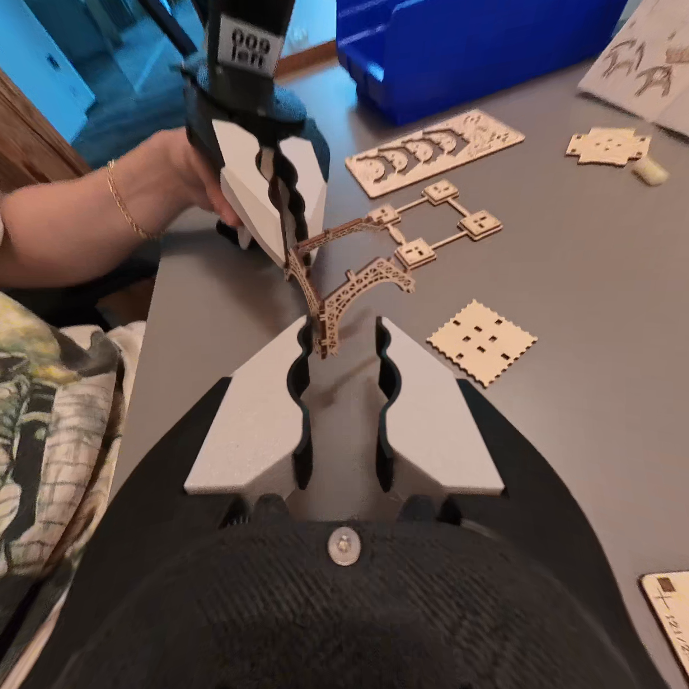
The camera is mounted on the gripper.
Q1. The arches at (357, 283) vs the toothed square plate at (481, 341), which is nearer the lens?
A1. the arches

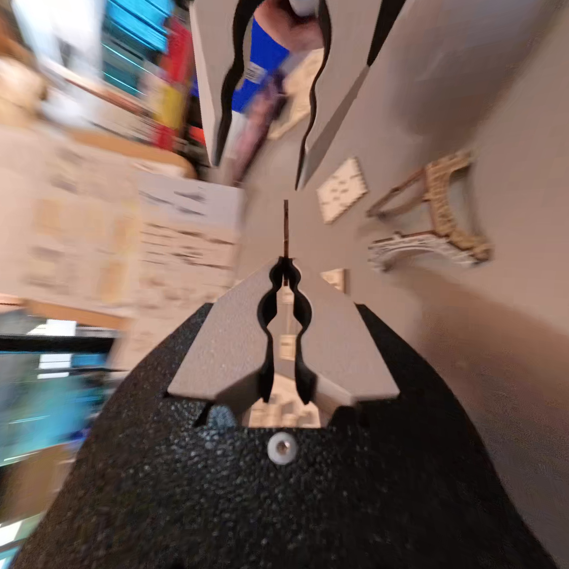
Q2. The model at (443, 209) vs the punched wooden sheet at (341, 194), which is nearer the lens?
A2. the model

